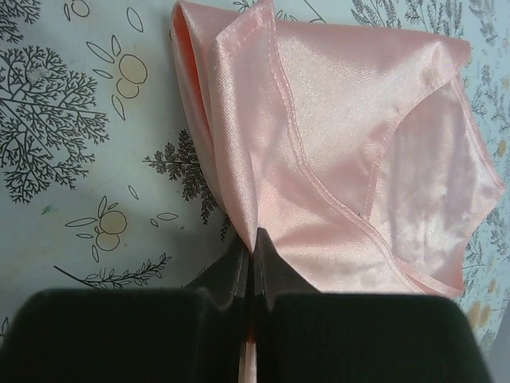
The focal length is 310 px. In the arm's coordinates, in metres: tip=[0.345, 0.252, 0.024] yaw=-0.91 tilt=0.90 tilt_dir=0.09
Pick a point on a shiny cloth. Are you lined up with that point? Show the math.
Shiny cloth: pixel (337, 139)
Going straight down, the gripper lands at: (241, 230)
Gap right in the picture ≈ 0.066 m
Gap up in the picture ≈ 0.046 m
Picture right, in the arm's axes = (cos(yaw), sin(yaw)) = (cos(-0.91), sin(-0.91)) = (0.614, -0.790)
Picture up, in the arm's axes = (-sin(yaw), cos(yaw)) = (0.790, 0.614)
Move = gap right × picture right + gap up × picture up = 0.066 × (0.614, -0.790) + 0.046 × (0.790, 0.614) = (0.077, -0.024) m
Goal = tip + move = (0.345, 0.252) + (0.077, -0.024) = (0.422, 0.228) m
Distance to move = √(0.077² + (-0.024)²) = 0.081 m
Lined up (within 0.02 m)? 0.081 ≥ 0.02, so no
